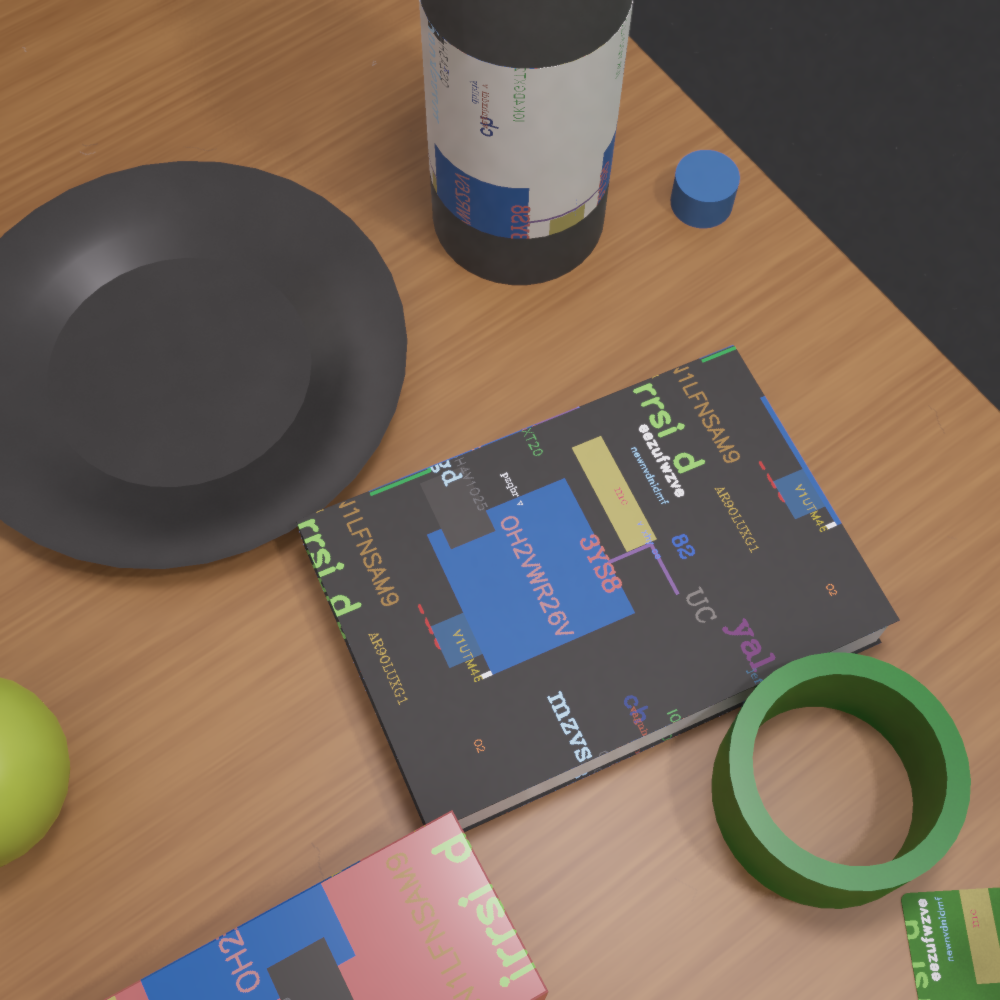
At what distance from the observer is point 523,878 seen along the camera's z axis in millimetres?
569

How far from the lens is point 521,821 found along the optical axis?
1.897 feet

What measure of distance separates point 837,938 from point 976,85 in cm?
161.7

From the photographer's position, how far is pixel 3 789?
51.9cm

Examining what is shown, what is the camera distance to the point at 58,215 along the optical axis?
68.0 cm

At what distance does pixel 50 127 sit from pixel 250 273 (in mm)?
146

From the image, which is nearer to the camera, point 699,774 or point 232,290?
point 699,774

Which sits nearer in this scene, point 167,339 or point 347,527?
point 347,527

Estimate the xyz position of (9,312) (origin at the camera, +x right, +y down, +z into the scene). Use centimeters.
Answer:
(-23.6, -9.0, 66.4)

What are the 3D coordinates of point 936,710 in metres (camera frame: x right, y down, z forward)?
(0.174, 0.084, 0.550)

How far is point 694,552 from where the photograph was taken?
59.6 centimetres

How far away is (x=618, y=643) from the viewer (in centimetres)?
57.8

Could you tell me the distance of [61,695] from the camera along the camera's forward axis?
1.965 ft

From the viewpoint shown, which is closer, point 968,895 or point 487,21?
point 487,21

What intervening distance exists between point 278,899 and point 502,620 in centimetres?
14.6

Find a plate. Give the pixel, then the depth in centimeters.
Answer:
[188, 363], 66.3 centimeters

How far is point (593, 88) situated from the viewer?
0.571 m

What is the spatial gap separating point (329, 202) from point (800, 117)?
4.394 ft
